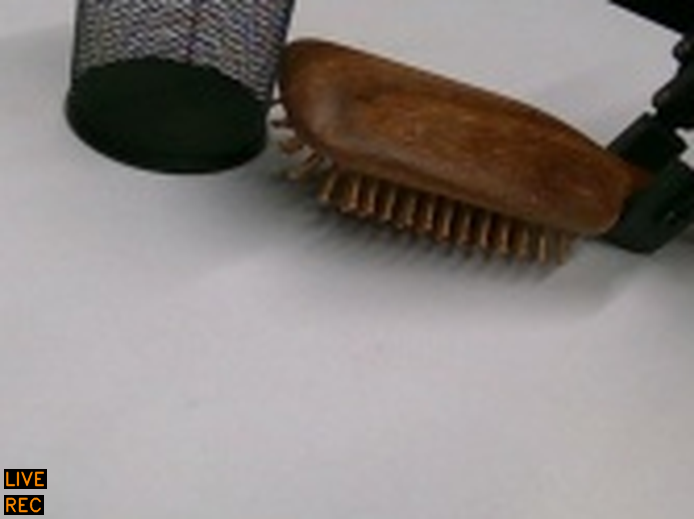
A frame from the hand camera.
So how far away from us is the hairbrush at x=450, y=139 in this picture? 32.0 cm
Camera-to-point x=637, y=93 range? 50.7 cm
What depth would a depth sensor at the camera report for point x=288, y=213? 33.7 cm
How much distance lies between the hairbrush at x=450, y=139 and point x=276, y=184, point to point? 7.2 cm
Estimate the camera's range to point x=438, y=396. 28.2 cm
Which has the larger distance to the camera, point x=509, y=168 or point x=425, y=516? point x=509, y=168
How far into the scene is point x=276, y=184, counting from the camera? 35.1 cm
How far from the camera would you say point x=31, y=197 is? 30.7 cm
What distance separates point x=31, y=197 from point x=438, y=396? 15.4 cm
